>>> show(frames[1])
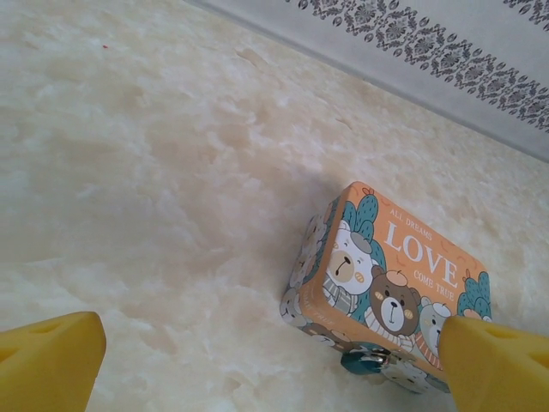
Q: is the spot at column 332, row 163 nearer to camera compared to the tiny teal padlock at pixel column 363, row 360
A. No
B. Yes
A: A. No
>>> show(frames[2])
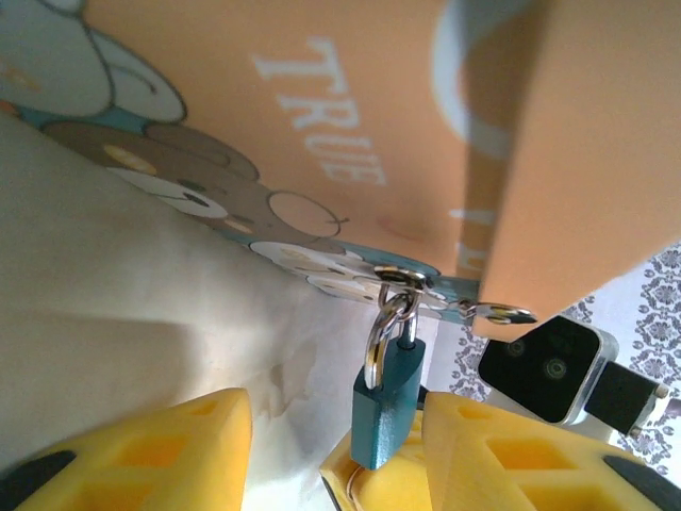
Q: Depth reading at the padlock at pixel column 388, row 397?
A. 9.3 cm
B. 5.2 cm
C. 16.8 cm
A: A. 9.3 cm
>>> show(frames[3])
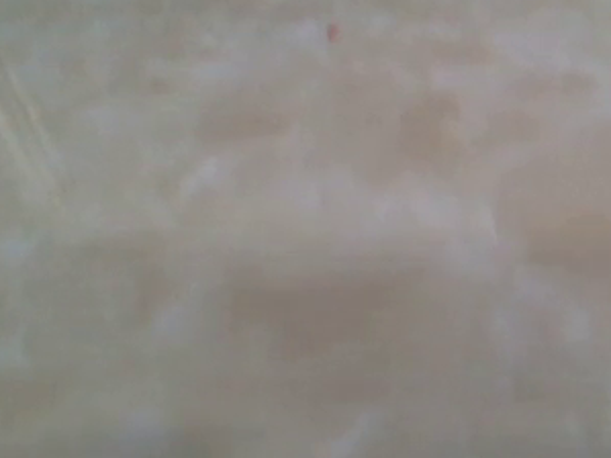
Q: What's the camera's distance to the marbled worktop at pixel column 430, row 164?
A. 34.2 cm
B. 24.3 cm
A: B. 24.3 cm
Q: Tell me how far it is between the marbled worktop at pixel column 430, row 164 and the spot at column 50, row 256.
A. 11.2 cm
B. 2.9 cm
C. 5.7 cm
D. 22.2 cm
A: A. 11.2 cm
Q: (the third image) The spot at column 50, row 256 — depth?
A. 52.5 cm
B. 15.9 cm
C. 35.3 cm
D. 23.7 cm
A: D. 23.7 cm
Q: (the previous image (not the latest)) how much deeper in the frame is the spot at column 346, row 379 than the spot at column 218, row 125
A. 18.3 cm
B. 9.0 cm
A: A. 18.3 cm
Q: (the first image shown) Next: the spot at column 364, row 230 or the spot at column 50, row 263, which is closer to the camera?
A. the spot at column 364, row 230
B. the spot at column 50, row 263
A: B. the spot at column 50, row 263
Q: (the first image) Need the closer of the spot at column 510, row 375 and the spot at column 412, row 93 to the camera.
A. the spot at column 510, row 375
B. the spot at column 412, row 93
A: A. the spot at column 510, row 375
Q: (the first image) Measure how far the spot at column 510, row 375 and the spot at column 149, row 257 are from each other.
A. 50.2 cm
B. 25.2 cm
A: B. 25.2 cm
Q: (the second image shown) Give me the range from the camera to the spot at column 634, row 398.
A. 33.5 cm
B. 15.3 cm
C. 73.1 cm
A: B. 15.3 cm
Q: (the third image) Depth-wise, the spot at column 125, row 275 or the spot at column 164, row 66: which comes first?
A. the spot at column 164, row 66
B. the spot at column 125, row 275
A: B. the spot at column 125, row 275
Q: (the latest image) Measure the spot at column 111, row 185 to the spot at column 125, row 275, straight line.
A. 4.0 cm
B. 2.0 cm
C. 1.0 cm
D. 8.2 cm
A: A. 4.0 cm
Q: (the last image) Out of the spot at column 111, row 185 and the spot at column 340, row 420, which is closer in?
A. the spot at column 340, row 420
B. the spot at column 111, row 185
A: A. the spot at column 340, row 420
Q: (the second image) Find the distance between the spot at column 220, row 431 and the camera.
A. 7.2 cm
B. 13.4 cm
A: A. 7.2 cm
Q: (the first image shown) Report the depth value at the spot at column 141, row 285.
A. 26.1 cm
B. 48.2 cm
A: A. 26.1 cm
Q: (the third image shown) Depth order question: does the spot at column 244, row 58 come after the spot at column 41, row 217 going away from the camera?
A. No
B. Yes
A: B. Yes
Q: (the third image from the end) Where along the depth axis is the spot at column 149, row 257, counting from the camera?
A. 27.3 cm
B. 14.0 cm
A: A. 27.3 cm
